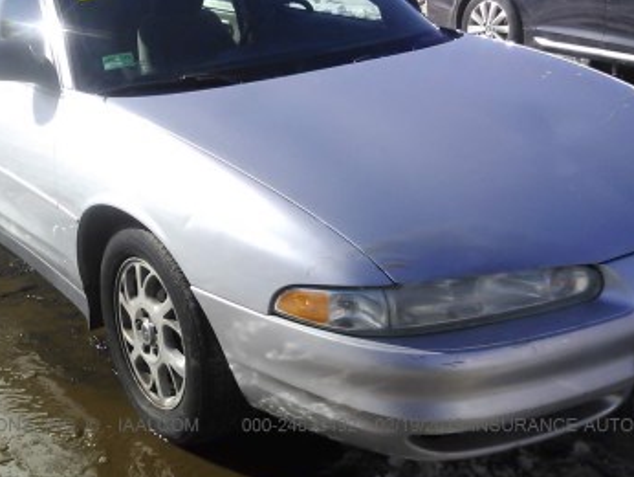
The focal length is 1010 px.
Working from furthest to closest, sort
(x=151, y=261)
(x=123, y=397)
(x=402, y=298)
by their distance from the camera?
1. (x=123, y=397)
2. (x=151, y=261)
3. (x=402, y=298)

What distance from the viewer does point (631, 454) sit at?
318cm

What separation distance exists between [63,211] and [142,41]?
68cm

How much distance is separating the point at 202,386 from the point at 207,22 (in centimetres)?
147

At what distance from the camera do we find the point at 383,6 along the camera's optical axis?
423 cm

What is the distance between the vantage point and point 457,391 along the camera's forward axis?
2525 millimetres

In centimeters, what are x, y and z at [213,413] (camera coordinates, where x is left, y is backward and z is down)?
(31, -299, 52)

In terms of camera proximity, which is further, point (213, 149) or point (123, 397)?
point (123, 397)

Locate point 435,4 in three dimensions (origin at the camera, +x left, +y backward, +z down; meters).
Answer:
(-1.02, -8.81, -2.02)

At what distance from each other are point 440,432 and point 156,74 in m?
1.63

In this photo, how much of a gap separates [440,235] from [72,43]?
5.33ft

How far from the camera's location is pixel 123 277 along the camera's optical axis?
10.6ft

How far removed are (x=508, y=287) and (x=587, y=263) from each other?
22cm

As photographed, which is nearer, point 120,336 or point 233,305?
point 233,305

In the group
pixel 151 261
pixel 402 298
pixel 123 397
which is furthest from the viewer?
pixel 123 397

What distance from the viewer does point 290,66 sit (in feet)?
11.8

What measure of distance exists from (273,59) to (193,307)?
1174 millimetres

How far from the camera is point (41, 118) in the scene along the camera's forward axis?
11.5 ft

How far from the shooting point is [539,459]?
3127mm

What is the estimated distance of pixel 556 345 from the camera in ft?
8.46

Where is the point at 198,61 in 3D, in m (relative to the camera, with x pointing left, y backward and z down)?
(0.42, -3.56, -0.63)

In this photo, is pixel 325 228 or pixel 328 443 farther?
pixel 328 443

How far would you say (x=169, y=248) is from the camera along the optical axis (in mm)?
2905
